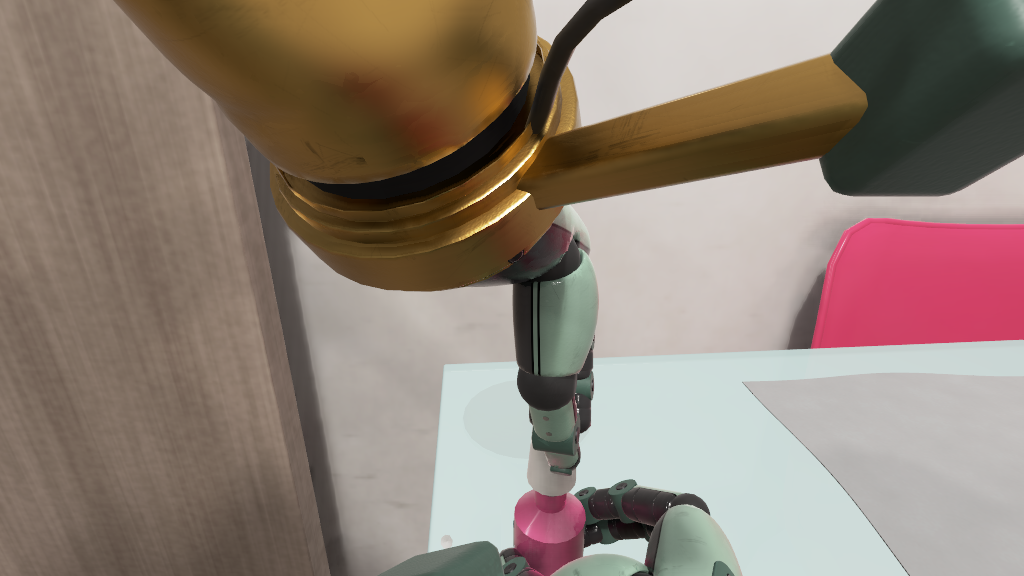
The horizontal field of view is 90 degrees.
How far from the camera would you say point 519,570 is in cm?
19.8

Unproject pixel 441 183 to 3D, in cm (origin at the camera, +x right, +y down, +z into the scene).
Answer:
(-1.2, -1.8, 9.0)

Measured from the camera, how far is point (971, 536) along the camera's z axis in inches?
9.82

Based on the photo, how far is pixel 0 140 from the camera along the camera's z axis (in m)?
0.411

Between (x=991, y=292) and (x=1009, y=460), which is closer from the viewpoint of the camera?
(x=1009, y=460)

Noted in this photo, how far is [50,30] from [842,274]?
721 mm

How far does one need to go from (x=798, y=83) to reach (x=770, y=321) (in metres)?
0.619

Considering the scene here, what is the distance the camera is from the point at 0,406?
51.1 centimetres

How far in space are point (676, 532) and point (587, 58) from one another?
45.7cm

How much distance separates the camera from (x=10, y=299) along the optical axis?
1.527 ft

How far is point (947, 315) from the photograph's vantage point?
21.57 inches

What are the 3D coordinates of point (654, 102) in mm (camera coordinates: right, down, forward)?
(145, -189, 520)

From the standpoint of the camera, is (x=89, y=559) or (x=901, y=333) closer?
(x=901, y=333)

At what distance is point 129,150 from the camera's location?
0.413 m

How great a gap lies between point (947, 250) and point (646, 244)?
0.308m

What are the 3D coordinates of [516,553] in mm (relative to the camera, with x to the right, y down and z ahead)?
(2, 113, 217)

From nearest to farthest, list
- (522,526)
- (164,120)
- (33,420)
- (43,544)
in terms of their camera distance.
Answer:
(522,526)
(164,120)
(33,420)
(43,544)

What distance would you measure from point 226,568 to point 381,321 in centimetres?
33.7

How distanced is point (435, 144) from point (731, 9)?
1.728 ft

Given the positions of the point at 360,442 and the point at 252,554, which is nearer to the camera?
the point at 252,554

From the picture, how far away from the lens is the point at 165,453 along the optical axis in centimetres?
53.2

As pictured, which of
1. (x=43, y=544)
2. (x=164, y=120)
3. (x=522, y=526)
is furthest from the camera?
(x=43, y=544)

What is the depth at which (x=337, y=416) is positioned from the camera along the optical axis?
67.2 cm
